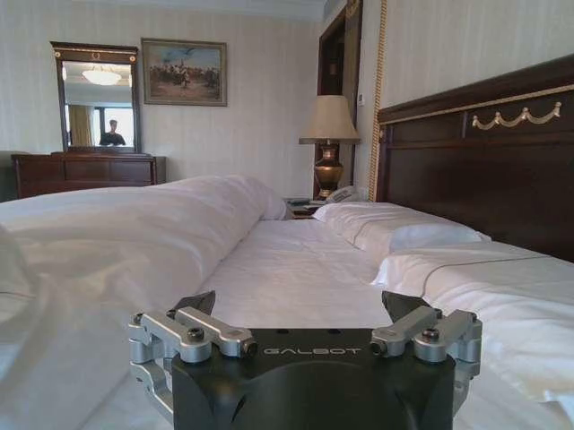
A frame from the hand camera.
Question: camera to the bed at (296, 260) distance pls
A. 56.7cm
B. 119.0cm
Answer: B

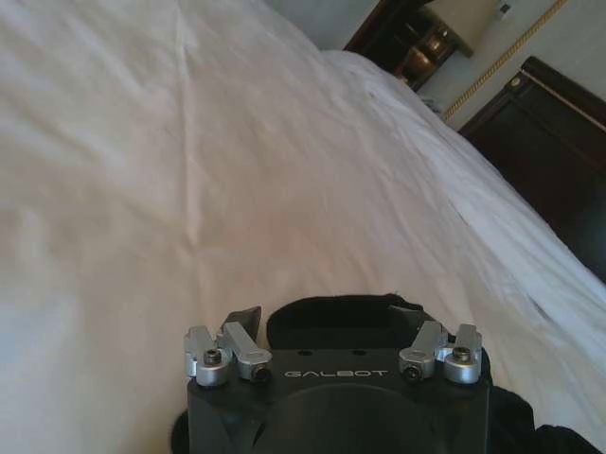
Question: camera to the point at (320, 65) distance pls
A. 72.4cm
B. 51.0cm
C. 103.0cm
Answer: C

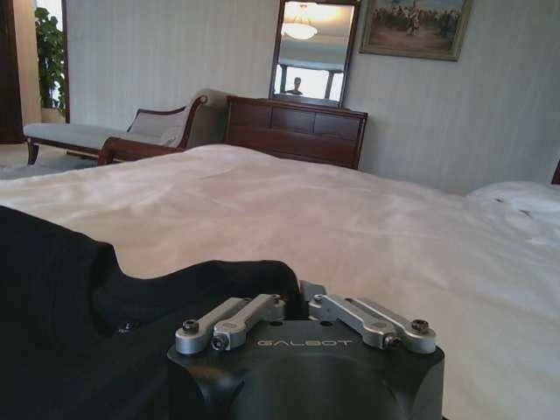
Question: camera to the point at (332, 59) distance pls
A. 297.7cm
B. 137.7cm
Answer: A

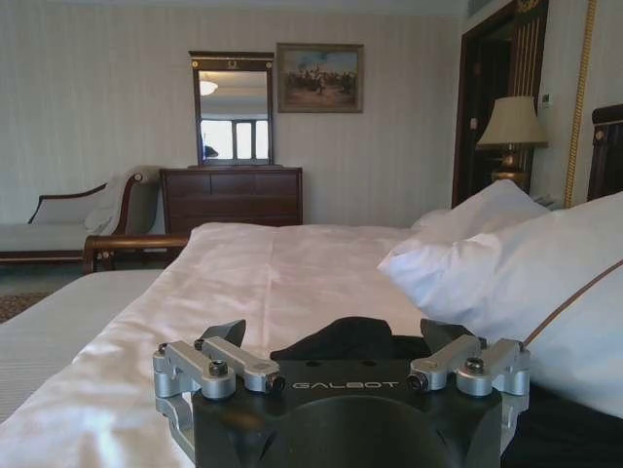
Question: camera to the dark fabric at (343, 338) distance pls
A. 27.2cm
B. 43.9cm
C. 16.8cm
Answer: B

